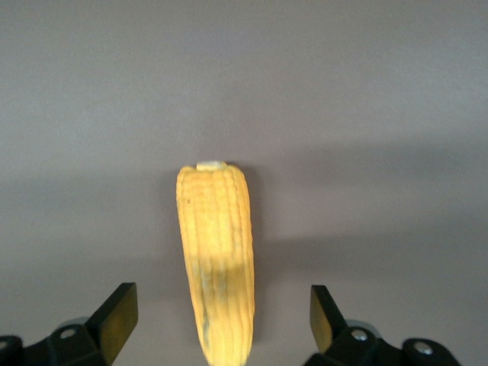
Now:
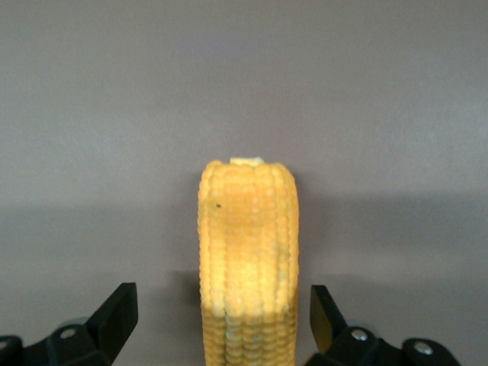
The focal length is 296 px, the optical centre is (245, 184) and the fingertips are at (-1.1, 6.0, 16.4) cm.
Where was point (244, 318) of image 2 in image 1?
[213, 274]
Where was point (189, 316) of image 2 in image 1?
[178, 279]
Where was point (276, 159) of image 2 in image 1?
[234, 157]
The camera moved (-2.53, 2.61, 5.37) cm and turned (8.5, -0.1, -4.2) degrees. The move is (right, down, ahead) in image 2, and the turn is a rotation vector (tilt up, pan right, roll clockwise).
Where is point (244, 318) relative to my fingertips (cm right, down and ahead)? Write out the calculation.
In image 1: (213, 274)
Lens distortion: small
With the camera's turn undone = (213, 274) rotated by (-8.5, 0.1, 4.2) degrees = (203, 322)
Parallax in x = 203 - 244 = -41 px
Pixels from centre = 203 - 245 = -42 px
Depth = (focal length * move right - pixels from centre * move ahead) / parallax = (296 * (-2.53) - (-42) * 5.37) / (-41) = (-748.88 - (-225.54)) / (-41) = -523.34 / (-41) = 12.8 cm
Right of the camera = (x - centre x) * depth / focal length = (244 - 245) * 12.8 / 296 = 0.0 cm
Down from the camera = (y - centre y) * depth / focal length = (318 - 184) * 12.8 / 296 = 5.8 cm
Offset = (right, down, depth) - fingertips = (0.0, 5.8, 12.8) - (-1.1, 6.0, 16.4) = (1.1, -0.2, -3.6) cm
Is that point where the fingertips would close? maybe
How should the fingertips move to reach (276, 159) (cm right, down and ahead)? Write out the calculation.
In image 1: (234, 157)
Lens distortion: small
With the camera's turn undone = (234, 157) rotated by (-8.5, 0.1, 4.2) degrees = (235, 200)
Parallax in x = 235 - 276 = -41 px
Pixels from centre = 235 - 245 = -10 px
Depth = (focal length * move right - pixels from centre * move ahead) / parallax = (296 * (-2.53) - (-10) * 5.37) / (-41) = (-748.88 - (-53.7)) / (-41) = -695.18 / (-41) = 17.0 cm
Right of the camera = (x - centre x) * depth / focal length = (276 - 245) * 17.0 / 296 = 1.8 cm
Down from the camera = (y - centre y) * depth / focal length = (159 - 184) * 17.0 / 296 = -1.4 cm
Offset = (right, down, depth) - fingertips = (1.8, -1.4, 17.0) - (-1.1, 6.0, 16.4) = (2.9, -7.4, 0.6) cm
Is that point where the fingertips would close? no
